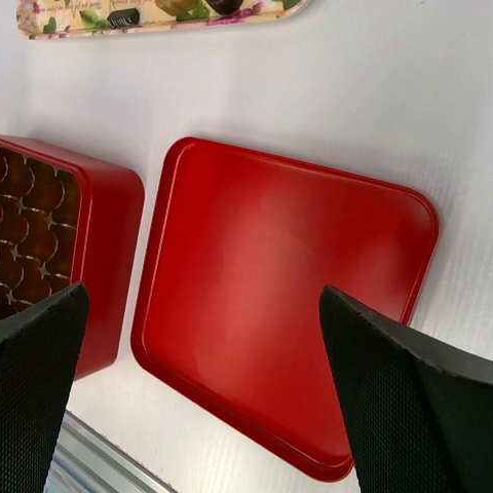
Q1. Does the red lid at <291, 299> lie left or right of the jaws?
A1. Right

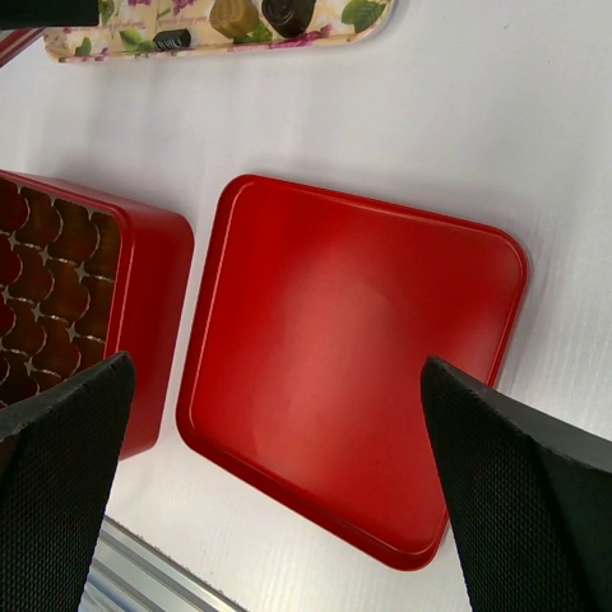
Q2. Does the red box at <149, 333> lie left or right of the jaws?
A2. Left

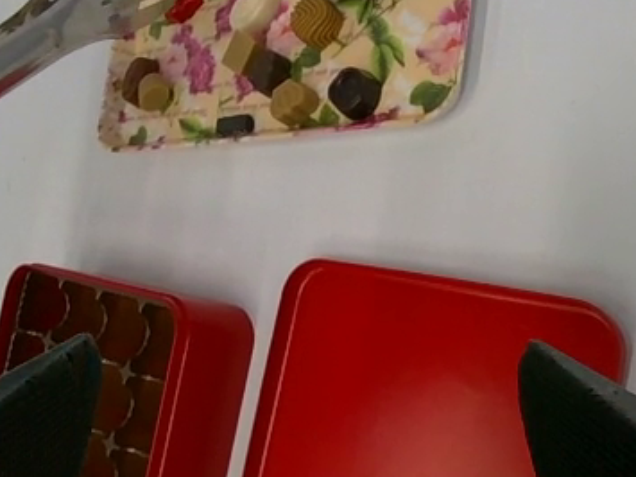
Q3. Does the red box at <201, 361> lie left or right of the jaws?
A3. Left

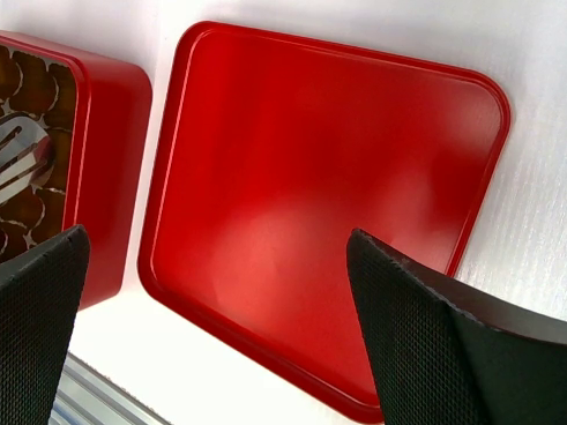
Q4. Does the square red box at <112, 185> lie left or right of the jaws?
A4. Left

